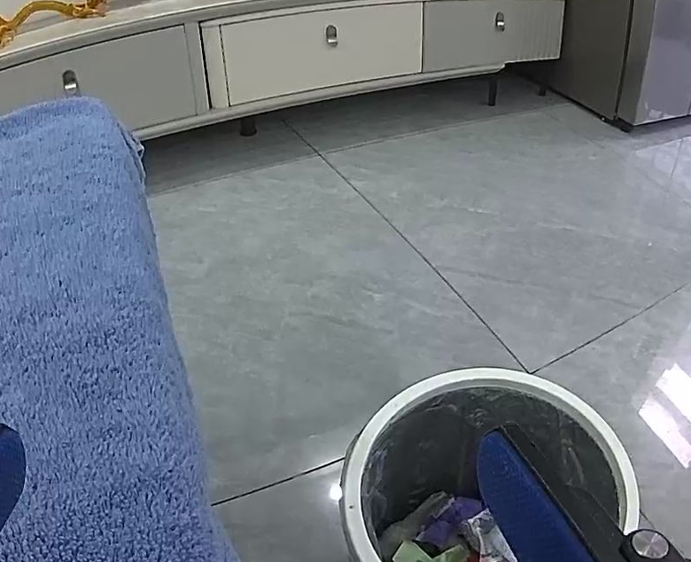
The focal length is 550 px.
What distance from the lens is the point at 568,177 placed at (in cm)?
133.5

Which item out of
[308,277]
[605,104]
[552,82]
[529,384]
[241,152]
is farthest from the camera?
[552,82]

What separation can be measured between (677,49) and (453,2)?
804mm

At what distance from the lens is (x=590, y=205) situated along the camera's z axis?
123.9 centimetres

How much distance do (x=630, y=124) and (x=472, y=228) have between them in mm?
877

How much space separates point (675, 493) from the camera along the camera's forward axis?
26.06 inches

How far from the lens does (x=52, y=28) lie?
1.010 metres

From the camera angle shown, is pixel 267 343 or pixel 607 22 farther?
pixel 607 22

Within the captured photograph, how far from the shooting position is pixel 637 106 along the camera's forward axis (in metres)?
1.489

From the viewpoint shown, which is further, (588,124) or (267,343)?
(588,124)

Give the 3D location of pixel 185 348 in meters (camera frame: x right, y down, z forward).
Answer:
(-0.259, 0.112, 0.857)

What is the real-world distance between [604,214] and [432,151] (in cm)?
47.7

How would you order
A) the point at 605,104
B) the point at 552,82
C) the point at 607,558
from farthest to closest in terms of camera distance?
the point at 552,82 → the point at 605,104 → the point at 607,558

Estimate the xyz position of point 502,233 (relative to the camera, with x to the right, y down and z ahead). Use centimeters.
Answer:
(33.9, -9.9, 113.4)

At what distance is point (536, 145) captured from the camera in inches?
57.30

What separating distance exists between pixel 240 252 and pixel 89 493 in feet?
2.959

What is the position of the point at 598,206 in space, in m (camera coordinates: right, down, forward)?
(0.629, -0.178, 1.233)

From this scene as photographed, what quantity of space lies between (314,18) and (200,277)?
708mm

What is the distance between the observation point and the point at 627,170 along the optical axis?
4.558ft

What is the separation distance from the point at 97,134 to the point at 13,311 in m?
0.205

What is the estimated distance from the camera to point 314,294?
97.0 centimetres

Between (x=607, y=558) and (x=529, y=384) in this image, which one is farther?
(x=529, y=384)

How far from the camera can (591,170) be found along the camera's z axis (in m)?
1.374
